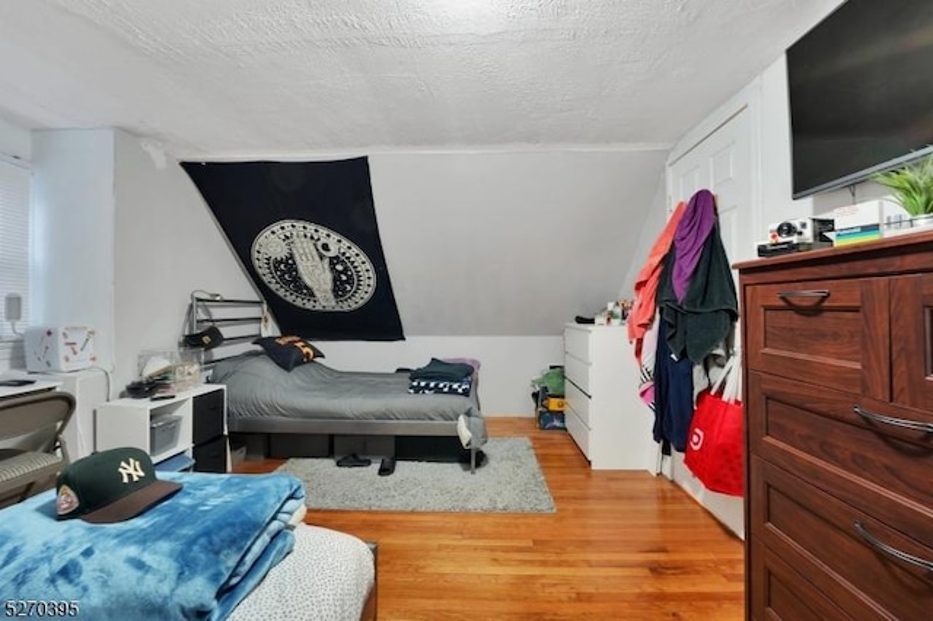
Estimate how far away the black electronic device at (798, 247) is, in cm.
116.6
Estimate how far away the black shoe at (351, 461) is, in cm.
305.7
